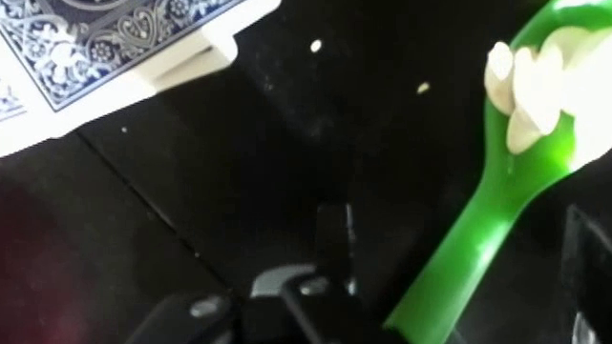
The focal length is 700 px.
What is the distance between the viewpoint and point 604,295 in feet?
0.485

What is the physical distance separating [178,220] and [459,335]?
0.079 meters

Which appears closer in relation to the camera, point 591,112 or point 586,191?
point 591,112

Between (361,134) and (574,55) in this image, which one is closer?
(574,55)

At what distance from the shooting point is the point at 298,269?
0.585ft

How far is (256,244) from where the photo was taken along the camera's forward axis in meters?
0.177

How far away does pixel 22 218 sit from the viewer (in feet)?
0.570

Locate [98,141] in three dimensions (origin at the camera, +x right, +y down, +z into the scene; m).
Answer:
(-0.049, -0.007, 0.170)

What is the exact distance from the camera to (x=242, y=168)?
0.564 ft

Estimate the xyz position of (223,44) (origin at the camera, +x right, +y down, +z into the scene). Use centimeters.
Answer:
(-1.9, -3.0, 16.4)

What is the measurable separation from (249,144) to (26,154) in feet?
0.174

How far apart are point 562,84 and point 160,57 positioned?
0.090 m

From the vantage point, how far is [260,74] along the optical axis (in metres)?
0.166

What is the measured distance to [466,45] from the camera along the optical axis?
0.543ft

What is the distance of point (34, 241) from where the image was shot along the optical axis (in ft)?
0.575

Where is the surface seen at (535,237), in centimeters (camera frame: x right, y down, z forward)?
(5.9, 1.7, 17.8)

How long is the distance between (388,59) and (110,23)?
0.065 metres

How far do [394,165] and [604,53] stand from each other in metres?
0.055

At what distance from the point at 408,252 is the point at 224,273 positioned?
1.84 inches

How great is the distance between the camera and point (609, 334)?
0.146 meters
